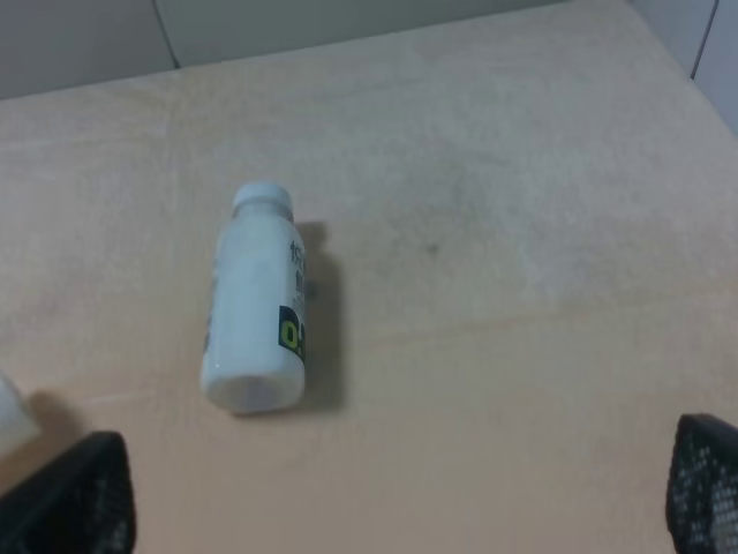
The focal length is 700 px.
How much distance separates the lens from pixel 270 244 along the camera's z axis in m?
0.415

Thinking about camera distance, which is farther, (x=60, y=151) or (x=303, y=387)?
(x=60, y=151)

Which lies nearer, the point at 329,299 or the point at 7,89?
the point at 329,299

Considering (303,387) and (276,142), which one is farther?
(276,142)

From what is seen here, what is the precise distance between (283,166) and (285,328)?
0.196 m

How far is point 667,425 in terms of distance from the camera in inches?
14.98

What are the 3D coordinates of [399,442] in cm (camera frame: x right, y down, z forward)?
(1.5, 9.0, 38.4)

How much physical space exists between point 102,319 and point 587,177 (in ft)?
1.145

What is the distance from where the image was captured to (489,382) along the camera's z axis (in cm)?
40.5

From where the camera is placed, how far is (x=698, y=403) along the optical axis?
1.274ft

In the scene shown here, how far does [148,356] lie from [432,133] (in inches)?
10.87

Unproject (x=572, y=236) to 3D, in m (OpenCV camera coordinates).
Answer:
(0.136, -0.028, 0.475)

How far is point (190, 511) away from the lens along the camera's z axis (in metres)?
0.366

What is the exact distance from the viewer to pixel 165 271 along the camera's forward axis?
478mm

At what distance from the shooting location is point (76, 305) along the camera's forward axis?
464 mm

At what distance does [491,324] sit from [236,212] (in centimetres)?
17.6

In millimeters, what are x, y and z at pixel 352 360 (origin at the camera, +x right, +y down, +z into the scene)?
(-11, 50, 420)

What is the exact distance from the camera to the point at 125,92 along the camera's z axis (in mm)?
620

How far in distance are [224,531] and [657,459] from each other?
0.226 m

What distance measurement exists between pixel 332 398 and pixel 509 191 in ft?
0.682

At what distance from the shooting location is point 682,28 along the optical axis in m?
0.589
